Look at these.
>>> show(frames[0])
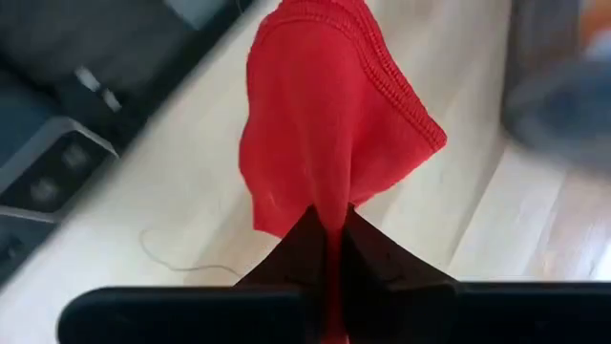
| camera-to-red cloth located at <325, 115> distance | 0.10 meters |
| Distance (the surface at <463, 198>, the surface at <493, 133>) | 0.05 meters |
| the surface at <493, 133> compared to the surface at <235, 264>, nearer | the surface at <235, 264> |
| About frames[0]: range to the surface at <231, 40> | 0.19 meters |
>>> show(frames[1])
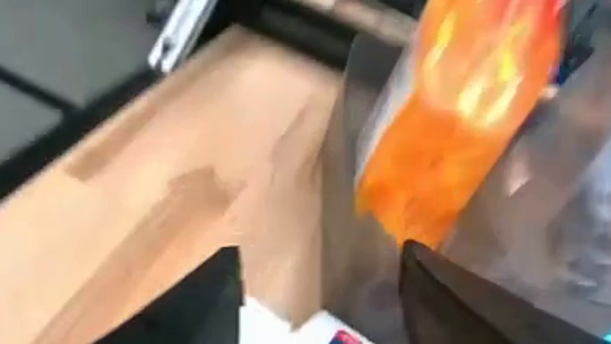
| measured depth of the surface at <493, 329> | 0.07 meters |
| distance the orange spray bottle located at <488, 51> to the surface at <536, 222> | 0.08 meters |
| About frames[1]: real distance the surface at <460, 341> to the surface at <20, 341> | 0.20 meters |
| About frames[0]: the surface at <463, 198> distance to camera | 0.19 meters |
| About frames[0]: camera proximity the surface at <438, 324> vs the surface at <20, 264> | the surface at <438, 324> |
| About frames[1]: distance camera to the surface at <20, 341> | 0.20 meters |
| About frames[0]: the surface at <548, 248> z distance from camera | 0.19 meters |
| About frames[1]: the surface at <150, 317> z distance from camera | 0.07 meters |
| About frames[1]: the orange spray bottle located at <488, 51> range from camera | 0.22 meters |
